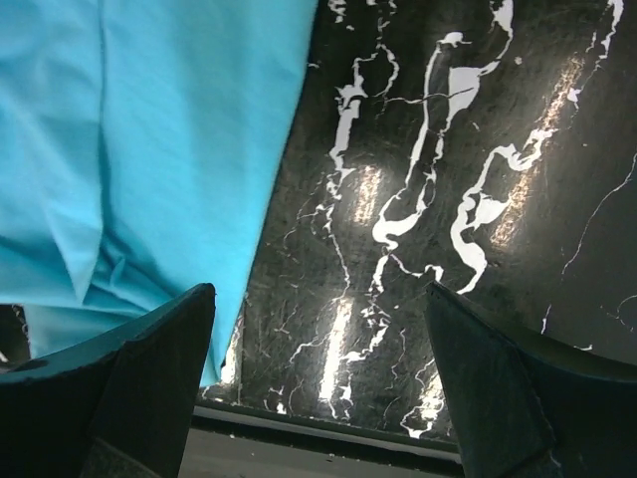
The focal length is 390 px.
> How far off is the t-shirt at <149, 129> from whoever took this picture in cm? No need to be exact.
18 centimeters.
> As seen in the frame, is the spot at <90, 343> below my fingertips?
Yes.
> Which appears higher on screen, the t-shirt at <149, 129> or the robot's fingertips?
The t-shirt at <149, 129>.
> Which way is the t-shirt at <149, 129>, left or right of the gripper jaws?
Left.
